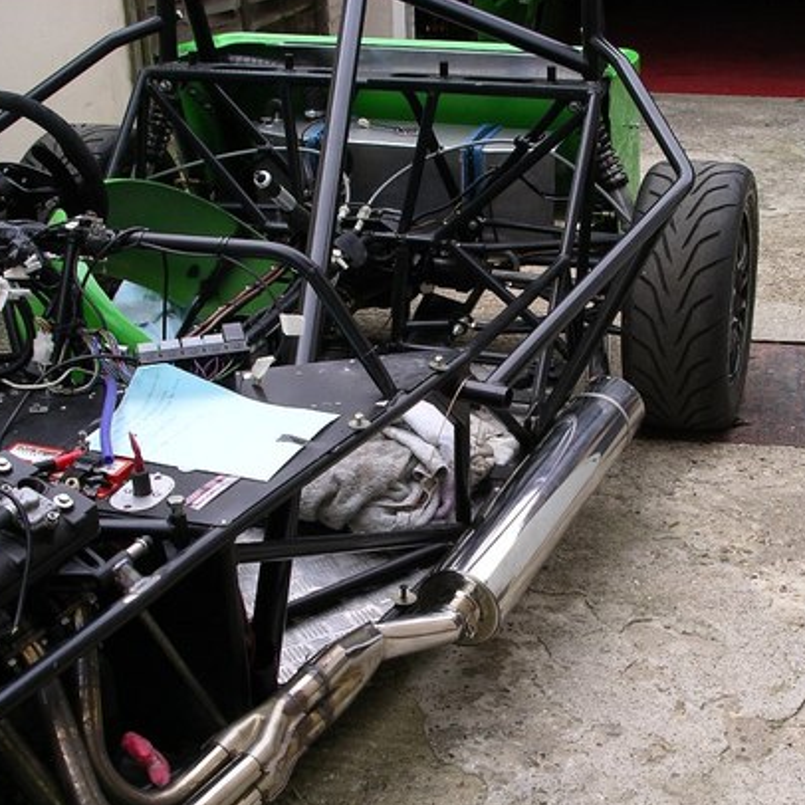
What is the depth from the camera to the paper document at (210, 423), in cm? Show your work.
Edges: (131, 376), (330, 423)
True size parallel to the image plane ~ 27.9 cm
Apparent size = sqrt((330 - 131)**2 + (423 - 376)**2) = 204 px
Focal length ~ 1360 px
Depth = focal length * true size / apparent size = 1360 * 27.9 / 204 = 186.0 cm
